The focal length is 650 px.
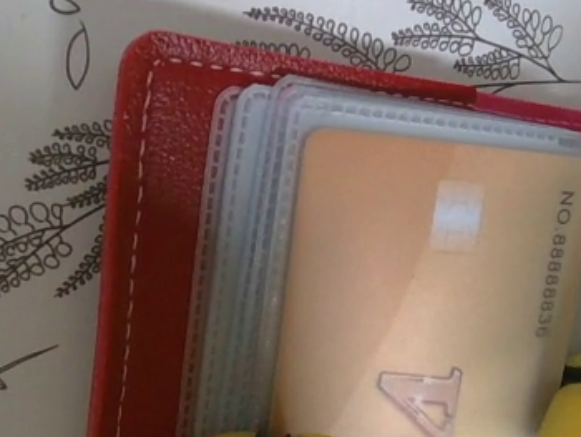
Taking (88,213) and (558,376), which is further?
(558,376)

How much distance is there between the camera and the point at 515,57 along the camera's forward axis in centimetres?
11.8

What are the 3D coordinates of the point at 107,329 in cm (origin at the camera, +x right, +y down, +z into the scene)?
(-2.5, 1.5, 8.8)

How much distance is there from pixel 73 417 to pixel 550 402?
0.248ft

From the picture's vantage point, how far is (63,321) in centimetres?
8.8

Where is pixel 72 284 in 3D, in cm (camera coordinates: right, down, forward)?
(-3.0, 0.9, 8.8)

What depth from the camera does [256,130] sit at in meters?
0.09

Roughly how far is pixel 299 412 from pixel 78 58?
0.190 feet

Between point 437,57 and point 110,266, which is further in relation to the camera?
point 437,57

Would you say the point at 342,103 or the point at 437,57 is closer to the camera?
the point at 342,103

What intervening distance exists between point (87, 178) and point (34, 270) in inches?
0.56

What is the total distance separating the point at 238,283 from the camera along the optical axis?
9.0 centimetres

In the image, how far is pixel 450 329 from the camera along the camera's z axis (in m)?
0.10

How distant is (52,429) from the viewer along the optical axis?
0.09 metres

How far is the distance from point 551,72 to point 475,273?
4.5 centimetres

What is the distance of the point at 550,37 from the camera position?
0.12 meters

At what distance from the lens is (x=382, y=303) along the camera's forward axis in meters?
0.10

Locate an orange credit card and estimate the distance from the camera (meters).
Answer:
(424,276), 0.098 meters
